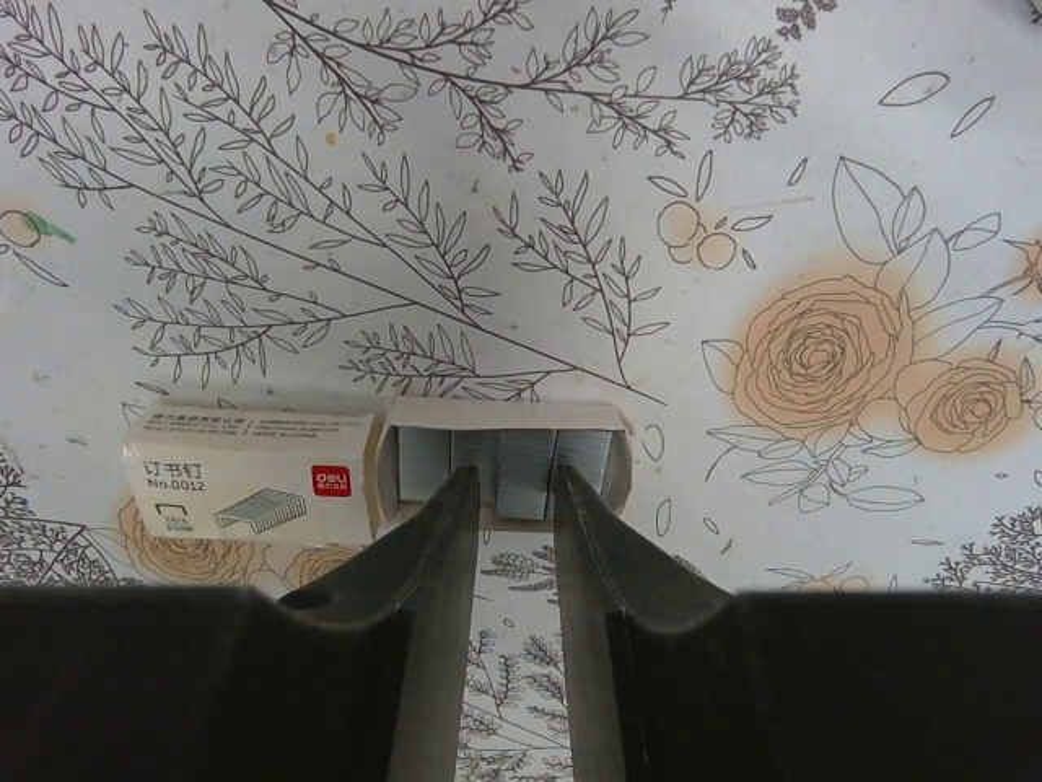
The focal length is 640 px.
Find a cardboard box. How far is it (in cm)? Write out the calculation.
Location: (215, 473)
Endpoints: (126, 469), (365, 480)
Span in pixels = sqrt((365 - 126)**2 + (480 - 469)**2) = 239 px
True span ~ 5.4 cm
Depth = focal length * true span / span in pixels = 640 * 5.4 / 239 = 14.5 cm
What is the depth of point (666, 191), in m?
0.13
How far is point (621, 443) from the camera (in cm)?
15.7
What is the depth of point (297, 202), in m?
0.13
